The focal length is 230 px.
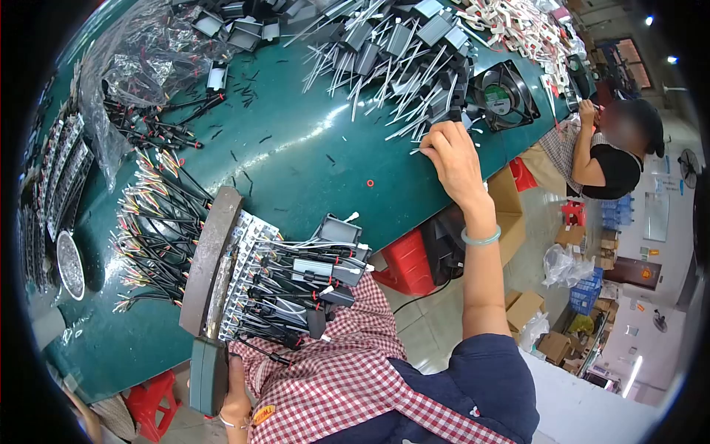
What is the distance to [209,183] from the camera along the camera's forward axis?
9.98 inches

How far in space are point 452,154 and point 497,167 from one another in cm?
20.0

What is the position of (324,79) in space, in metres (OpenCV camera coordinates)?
(-0.057, -0.212, 0.287)

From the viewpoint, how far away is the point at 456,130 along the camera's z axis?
294 mm

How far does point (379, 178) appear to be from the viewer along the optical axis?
0.33 meters

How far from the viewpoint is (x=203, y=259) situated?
0.22 m

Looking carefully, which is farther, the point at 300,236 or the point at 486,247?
the point at 486,247

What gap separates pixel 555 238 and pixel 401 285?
2.12 meters

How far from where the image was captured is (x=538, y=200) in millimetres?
1604

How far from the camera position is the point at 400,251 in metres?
0.61

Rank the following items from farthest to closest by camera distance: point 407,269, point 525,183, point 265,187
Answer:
point 525,183, point 407,269, point 265,187

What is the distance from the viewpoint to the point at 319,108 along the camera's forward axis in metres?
0.29

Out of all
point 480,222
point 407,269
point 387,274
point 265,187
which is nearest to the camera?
point 265,187

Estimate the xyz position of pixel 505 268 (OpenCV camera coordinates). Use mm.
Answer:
(1089, 348, 1474)

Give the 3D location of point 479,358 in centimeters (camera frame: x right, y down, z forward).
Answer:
(14.5, 16.9, 22.0)

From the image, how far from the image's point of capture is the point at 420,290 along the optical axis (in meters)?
0.64

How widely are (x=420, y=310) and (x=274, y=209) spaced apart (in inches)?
45.90

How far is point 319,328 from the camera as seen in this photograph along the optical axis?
0.28 meters

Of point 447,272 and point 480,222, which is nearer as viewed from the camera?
point 480,222

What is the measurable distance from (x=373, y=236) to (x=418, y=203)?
0.290 feet

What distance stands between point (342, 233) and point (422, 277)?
0.41 metres

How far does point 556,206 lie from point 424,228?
211.5 cm

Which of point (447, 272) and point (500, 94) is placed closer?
point (500, 94)
